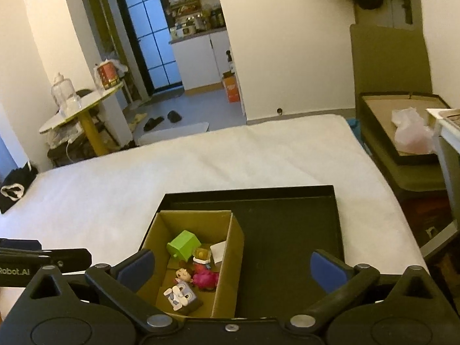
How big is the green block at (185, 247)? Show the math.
True span ≈ 5.1 cm
Edges: (175, 237), (193, 255)
Span in pixels = √((193 − 175)² + (255 − 237)²) = 25 px
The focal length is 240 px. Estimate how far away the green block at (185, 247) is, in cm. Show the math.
Distance from the camera = focal length × true span / span in pixels = 240 × 5.1 / 25 = 49.0 cm
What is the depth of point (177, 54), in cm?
261.3
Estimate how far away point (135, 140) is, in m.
2.22
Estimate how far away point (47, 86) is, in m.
1.53
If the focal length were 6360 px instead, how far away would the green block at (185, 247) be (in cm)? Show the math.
Distance from the camera = focal length × true span / span in pixels = 6360 × 5.1 / 25 = 1297.4 cm
